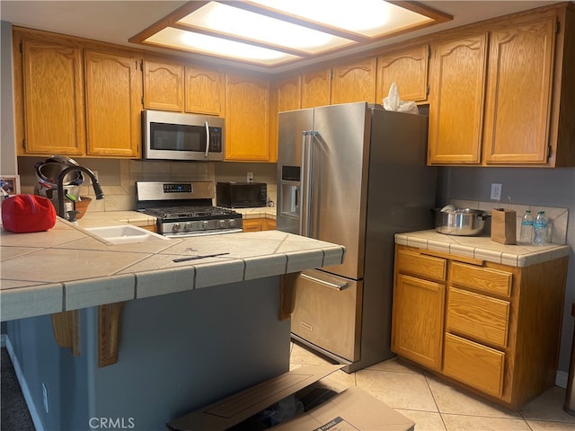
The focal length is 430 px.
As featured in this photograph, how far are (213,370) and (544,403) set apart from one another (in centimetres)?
215

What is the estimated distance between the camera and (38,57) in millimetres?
3105

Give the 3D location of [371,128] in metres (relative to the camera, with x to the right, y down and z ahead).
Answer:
(0.53, -0.55, 2.76)

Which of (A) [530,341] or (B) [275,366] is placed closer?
(B) [275,366]

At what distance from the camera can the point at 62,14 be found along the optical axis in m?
2.75

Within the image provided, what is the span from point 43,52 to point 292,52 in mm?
1803

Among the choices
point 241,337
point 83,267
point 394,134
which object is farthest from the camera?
point 394,134

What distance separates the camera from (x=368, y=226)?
2.84 meters

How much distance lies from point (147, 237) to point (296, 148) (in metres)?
1.30

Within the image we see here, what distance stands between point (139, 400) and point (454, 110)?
251cm

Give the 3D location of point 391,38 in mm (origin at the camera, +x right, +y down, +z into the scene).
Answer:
(713, -1218, 2980)

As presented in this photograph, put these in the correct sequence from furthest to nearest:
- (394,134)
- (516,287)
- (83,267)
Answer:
1. (394,134)
2. (516,287)
3. (83,267)

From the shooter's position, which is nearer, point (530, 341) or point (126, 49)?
point (530, 341)

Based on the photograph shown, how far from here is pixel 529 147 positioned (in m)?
2.49

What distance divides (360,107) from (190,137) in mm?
1681

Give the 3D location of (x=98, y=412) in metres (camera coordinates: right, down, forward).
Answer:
(-0.53, 0.55, 1.21)

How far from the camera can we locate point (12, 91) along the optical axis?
293 centimetres

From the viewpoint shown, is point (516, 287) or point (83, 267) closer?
point (83, 267)

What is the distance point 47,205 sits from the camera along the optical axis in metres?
1.72

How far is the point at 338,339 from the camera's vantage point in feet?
9.76

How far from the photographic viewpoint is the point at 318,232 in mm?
3068

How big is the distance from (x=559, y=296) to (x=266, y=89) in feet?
9.89

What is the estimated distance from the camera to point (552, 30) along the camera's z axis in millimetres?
2371
